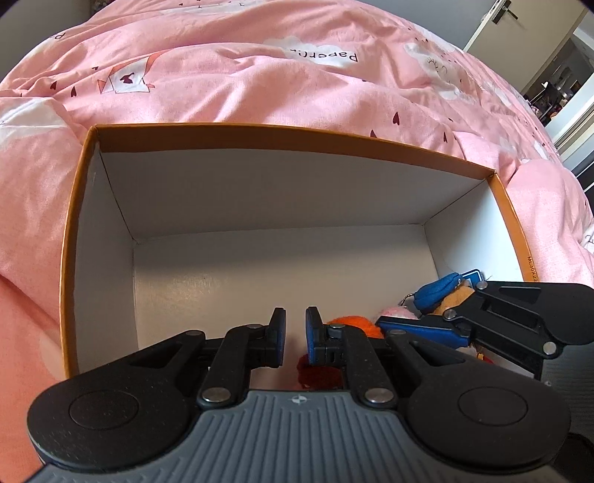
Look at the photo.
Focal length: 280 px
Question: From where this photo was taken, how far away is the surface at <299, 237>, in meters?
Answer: I'd say 0.233 meters.

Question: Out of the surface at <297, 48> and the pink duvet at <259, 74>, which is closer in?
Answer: Should be the pink duvet at <259, 74>.

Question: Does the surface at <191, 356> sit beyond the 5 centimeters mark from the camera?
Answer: yes

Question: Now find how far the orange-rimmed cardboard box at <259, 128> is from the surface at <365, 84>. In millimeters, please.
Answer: Estimated: 220 millimeters.

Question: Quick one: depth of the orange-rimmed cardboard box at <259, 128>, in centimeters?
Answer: The depth is 11.4 centimeters.

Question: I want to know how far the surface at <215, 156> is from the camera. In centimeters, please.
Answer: It's 12.4 centimeters away.

